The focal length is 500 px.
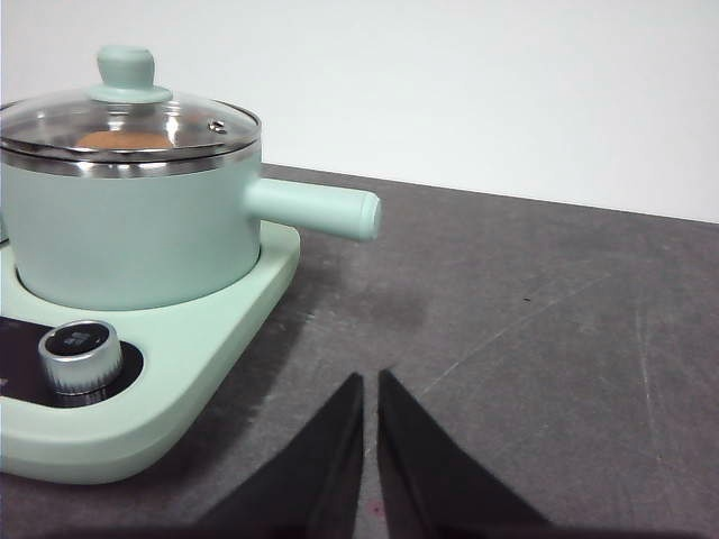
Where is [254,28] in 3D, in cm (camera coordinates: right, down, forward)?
(-15.6, -32.9, 69.9)

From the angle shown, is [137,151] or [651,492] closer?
[137,151]

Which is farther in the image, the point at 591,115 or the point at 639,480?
the point at 591,115

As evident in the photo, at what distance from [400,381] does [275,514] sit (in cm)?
28.5

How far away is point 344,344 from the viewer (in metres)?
0.379

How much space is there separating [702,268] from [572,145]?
0.233 meters

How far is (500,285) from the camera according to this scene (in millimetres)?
484

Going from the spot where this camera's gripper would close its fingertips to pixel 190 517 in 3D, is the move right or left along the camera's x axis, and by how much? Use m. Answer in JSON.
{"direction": "left", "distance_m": 0.087}

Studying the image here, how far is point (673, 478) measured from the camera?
292 millimetres

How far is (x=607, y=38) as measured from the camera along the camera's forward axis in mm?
633

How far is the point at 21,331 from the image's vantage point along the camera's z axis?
0.268 metres

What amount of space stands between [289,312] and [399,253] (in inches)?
6.39

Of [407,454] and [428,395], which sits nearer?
[407,454]

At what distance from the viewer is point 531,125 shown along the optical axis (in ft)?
2.270

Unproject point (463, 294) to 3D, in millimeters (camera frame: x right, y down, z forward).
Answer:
(87, 25, 462)

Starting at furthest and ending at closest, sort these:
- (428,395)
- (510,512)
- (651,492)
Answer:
(428,395) → (651,492) → (510,512)

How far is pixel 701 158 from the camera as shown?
26.42 inches

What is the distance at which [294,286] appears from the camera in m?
0.447

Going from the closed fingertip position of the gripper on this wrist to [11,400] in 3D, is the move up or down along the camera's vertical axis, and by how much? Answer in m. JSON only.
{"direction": "down", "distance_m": 0.029}

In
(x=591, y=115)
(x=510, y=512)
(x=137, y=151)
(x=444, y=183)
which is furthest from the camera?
(x=444, y=183)

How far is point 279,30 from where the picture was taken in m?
0.695

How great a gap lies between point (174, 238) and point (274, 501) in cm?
24.1

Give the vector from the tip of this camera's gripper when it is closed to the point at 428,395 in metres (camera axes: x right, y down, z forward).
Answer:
(0.039, 0.056, 0.214)

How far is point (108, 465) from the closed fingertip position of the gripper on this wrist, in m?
0.161

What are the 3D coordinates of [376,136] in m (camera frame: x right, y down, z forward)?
(0.012, -0.191, 0.735)

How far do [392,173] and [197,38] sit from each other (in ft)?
1.092
